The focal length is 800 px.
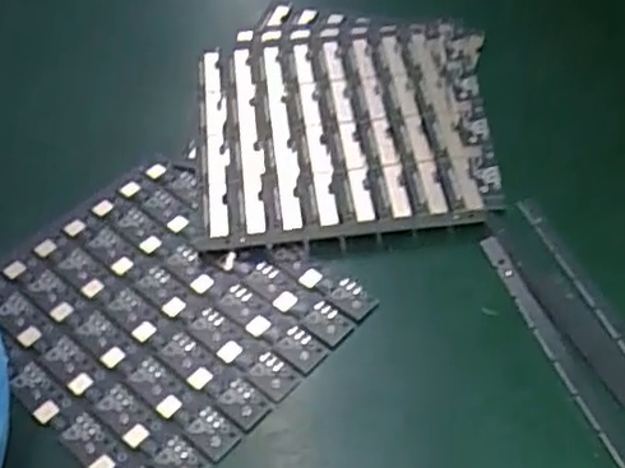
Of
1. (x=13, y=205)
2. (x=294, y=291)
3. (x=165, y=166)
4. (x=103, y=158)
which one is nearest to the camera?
(x=294, y=291)

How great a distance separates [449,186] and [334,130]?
1.93 inches

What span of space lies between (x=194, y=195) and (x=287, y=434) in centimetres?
9.6

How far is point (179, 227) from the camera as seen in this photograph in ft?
0.899

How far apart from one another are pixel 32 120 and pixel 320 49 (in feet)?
0.397

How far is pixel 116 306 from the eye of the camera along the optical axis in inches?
9.95

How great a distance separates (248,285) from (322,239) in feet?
0.095

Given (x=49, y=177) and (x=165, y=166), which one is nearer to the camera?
(x=165, y=166)

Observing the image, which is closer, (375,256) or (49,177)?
(375,256)

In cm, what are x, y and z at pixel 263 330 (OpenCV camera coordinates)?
(-1.5, 3.0, 24.5)

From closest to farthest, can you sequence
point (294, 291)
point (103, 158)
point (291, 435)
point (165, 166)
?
1. point (291, 435)
2. point (294, 291)
3. point (165, 166)
4. point (103, 158)

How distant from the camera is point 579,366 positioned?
233mm

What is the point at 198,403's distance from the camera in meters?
0.229

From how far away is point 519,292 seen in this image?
9.89 inches

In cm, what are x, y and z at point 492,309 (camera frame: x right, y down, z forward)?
(5.6, 2.3, 24.9)

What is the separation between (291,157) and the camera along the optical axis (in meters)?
0.288

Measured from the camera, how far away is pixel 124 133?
33.1 cm

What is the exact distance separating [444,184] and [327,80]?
0.070m

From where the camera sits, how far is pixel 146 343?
0.797 feet

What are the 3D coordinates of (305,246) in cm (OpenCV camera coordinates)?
(-0.2, 0.4, 26.5)

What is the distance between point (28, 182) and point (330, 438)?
21.9 centimetres

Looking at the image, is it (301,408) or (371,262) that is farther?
(371,262)

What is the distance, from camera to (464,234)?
265mm
